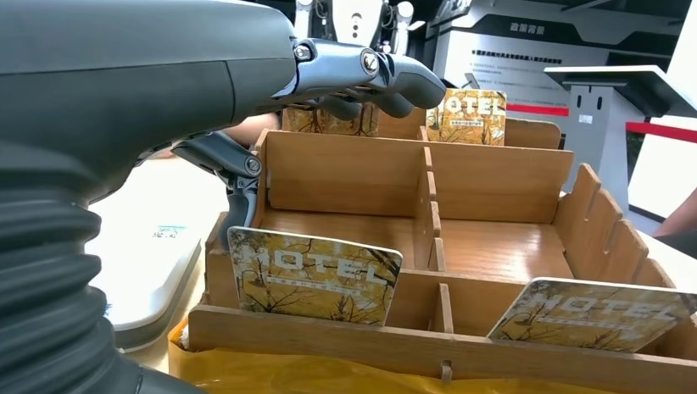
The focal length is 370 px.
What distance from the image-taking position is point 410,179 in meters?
0.19

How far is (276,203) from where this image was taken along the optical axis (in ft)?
0.64

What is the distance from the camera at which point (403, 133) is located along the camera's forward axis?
201 mm

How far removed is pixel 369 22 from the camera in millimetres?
1966

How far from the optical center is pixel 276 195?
7.59 inches

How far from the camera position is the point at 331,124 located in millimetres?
178
